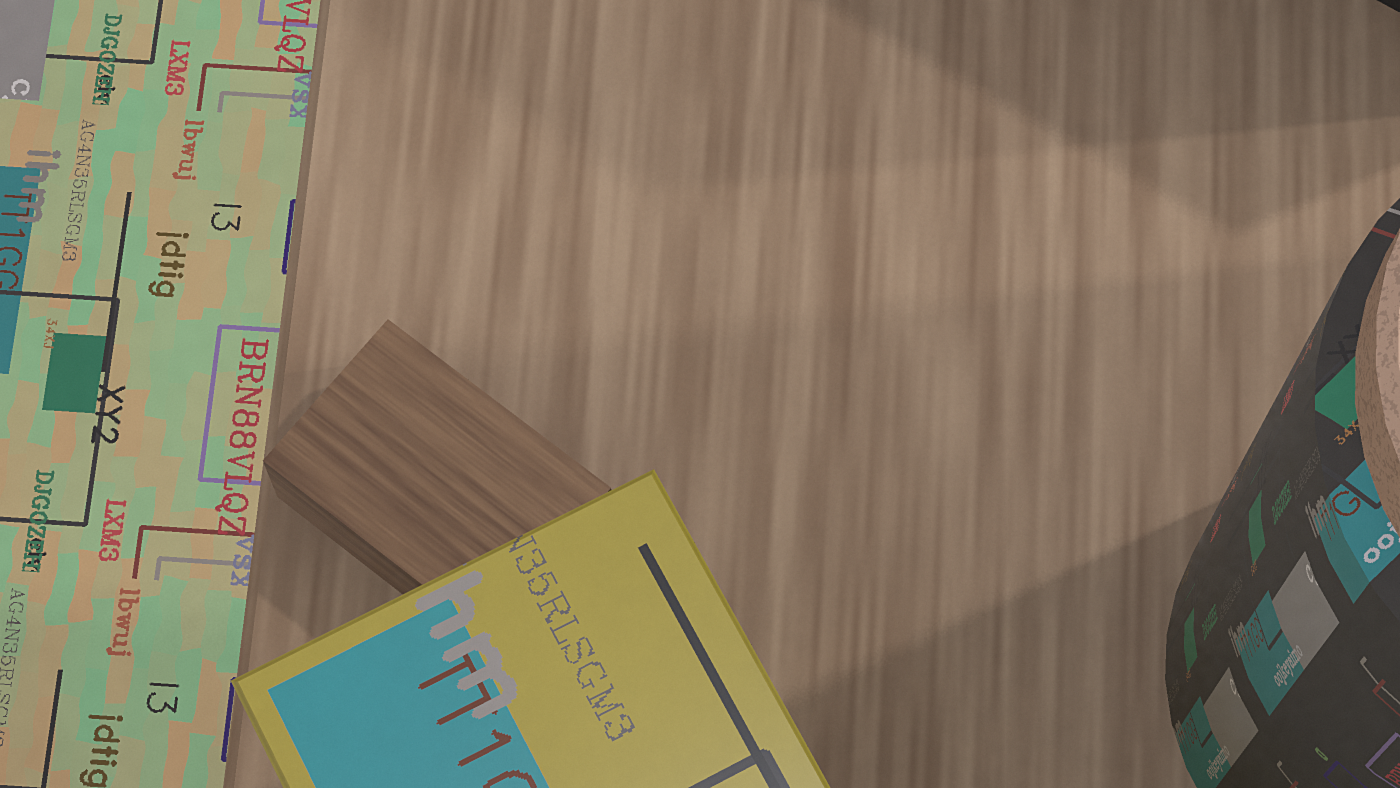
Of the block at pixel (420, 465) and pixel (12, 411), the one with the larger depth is pixel (12, 411).
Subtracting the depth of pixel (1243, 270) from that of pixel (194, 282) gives 82 cm.
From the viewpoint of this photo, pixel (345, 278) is 48 cm away.
